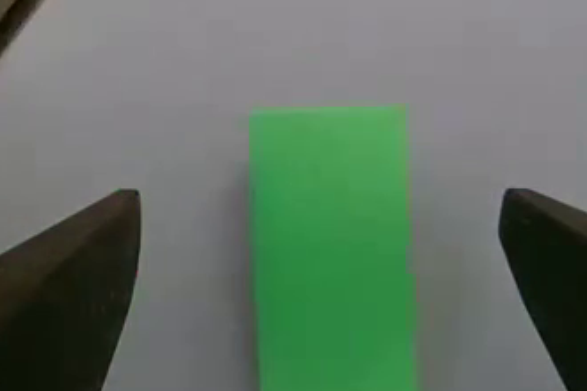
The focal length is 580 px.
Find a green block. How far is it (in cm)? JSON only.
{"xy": [337, 304], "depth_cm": 10.3}
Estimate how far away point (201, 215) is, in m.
0.126
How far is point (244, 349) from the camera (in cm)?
11.2
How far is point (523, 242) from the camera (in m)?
0.098
